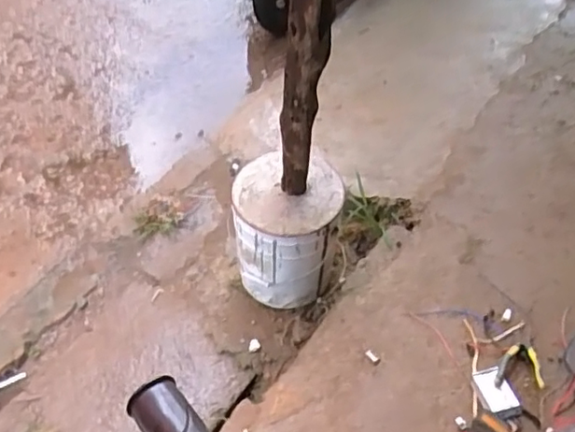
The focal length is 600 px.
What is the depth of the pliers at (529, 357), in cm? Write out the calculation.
Edge pixels: (494, 382), (544, 382)
Actual span across the view: about 11.8 cm
Span in the image = 544 - 494 = 50 px
Depth = focal length * actual span / span in the image = 600 * 11.8 / 50 = 141.6 cm
